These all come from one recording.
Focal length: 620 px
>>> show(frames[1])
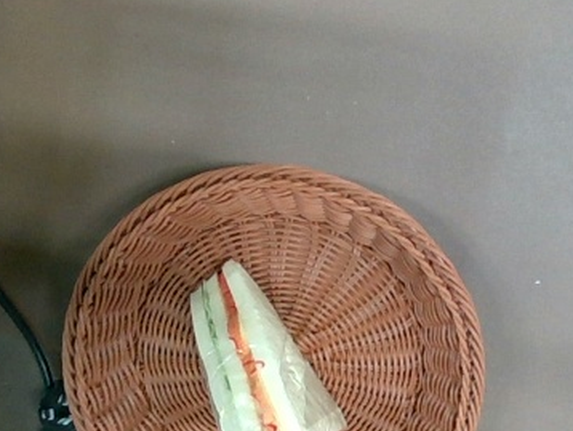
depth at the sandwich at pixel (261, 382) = 378 mm
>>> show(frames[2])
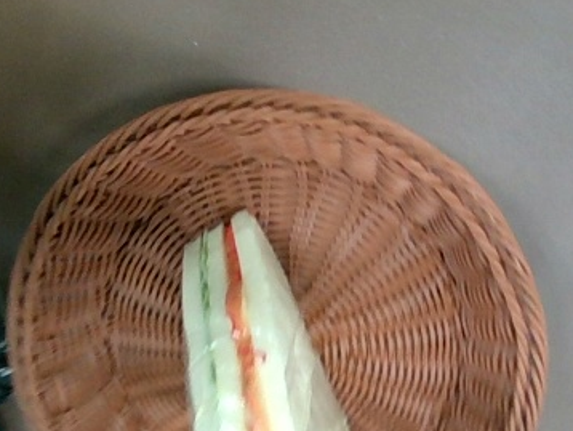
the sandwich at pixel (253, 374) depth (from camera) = 289 mm
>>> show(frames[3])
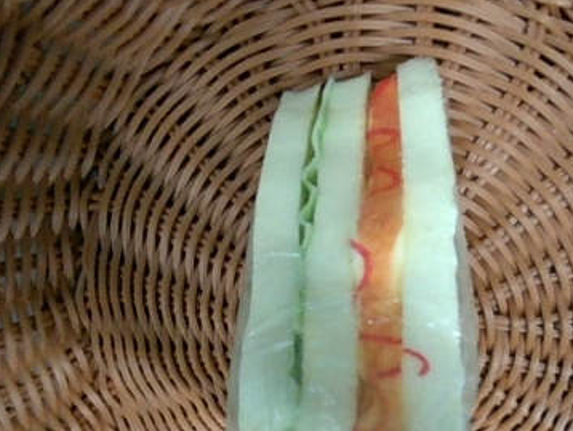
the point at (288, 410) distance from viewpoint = 130 mm
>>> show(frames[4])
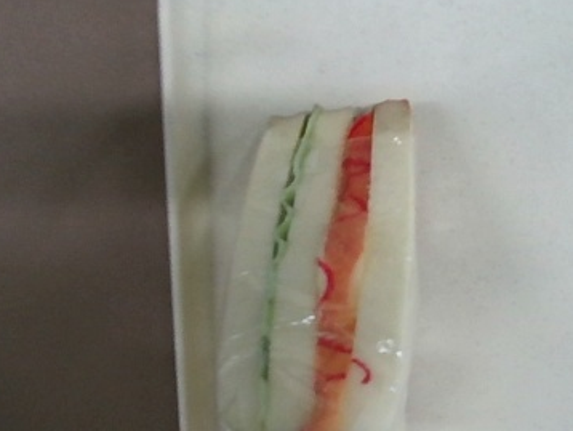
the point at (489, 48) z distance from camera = 194 mm
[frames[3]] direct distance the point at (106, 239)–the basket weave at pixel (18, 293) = 34 mm
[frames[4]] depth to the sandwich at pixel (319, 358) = 144 mm
